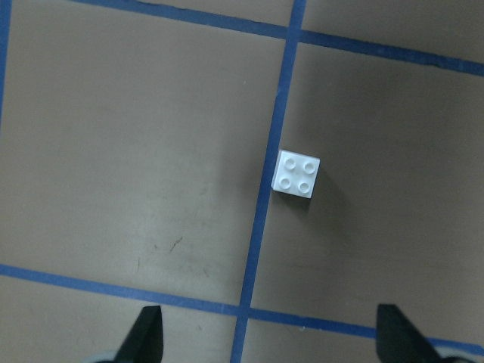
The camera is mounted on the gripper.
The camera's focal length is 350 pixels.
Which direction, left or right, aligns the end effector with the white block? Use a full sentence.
Horizontally, the white block is offset from the gripper to the right.
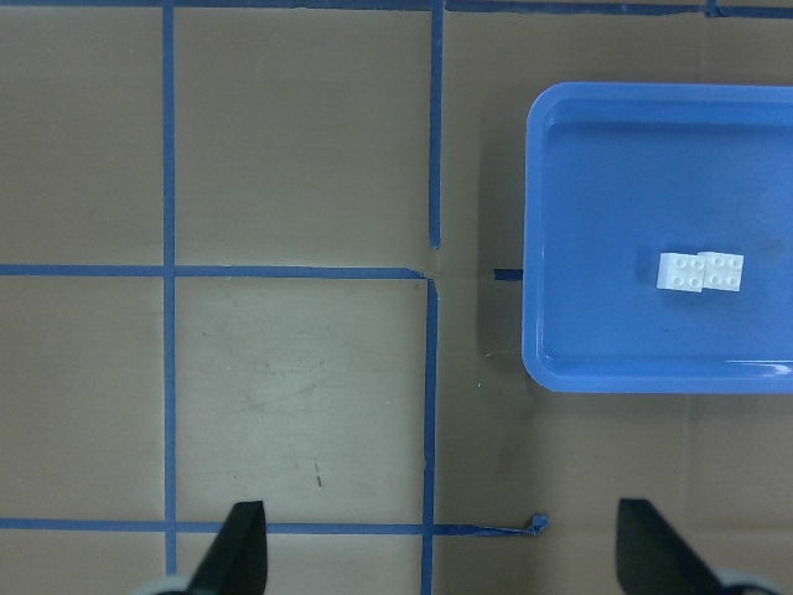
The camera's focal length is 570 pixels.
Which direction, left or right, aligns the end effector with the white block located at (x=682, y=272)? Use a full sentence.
Horizontally, the white block located at (x=682, y=272) is offset from the gripper to the right.
